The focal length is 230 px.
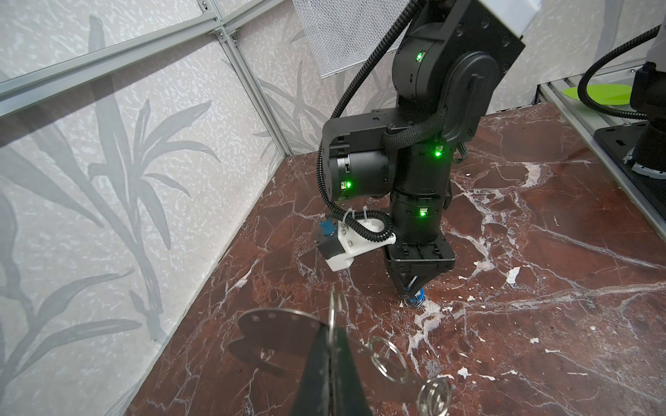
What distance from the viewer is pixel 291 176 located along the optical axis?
2.267 ft

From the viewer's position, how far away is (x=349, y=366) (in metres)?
0.072

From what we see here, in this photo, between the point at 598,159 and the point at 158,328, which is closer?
the point at 598,159

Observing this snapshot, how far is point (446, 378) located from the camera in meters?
0.256

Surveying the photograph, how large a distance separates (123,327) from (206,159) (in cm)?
36.0

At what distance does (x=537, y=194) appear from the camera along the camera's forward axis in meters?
0.366

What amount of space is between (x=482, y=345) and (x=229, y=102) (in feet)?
2.437

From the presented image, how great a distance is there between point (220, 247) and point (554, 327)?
0.623 metres

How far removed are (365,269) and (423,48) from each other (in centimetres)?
29.7

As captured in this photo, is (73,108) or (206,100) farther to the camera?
(206,100)

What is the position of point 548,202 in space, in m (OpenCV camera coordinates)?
(0.324, -0.006, 0.349)

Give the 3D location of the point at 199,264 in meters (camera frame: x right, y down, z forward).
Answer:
(-0.307, 0.125, 0.544)

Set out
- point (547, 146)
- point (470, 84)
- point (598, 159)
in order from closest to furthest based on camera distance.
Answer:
point (470, 84) → point (598, 159) → point (547, 146)

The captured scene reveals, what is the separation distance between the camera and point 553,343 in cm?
24.4

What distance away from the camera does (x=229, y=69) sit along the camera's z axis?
2.184 feet

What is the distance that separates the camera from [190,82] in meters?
0.562

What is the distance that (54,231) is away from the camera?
0.350 meters
